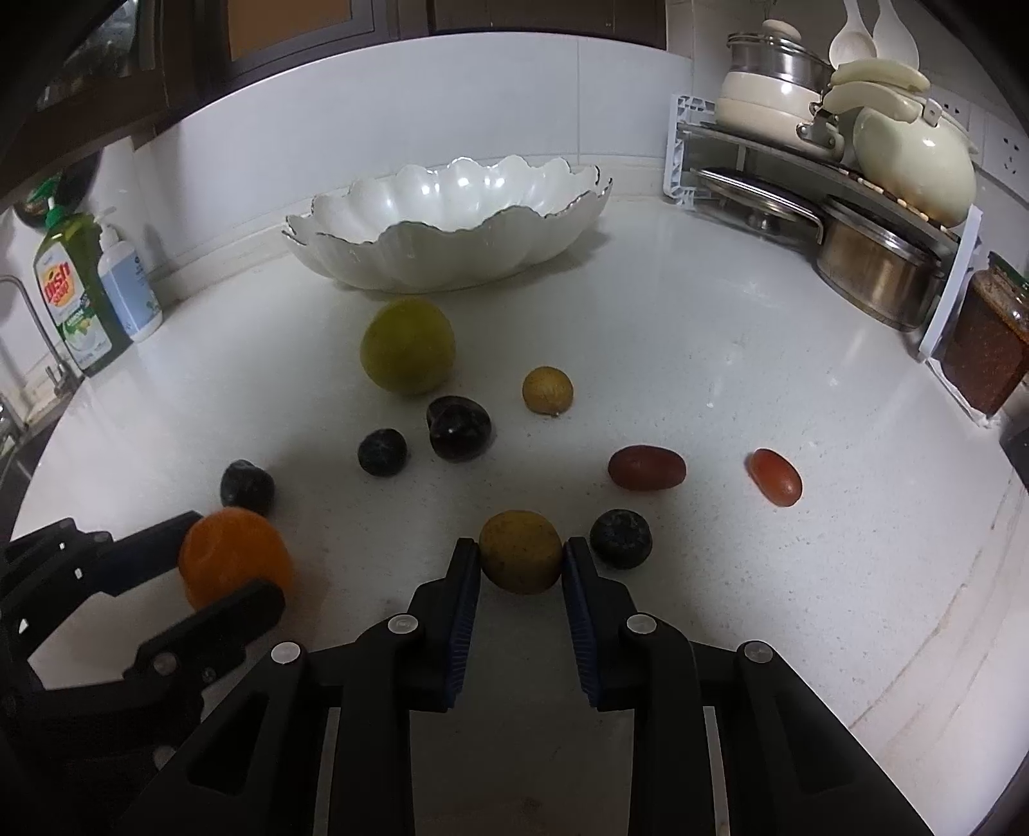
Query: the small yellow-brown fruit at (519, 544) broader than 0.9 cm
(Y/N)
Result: Y
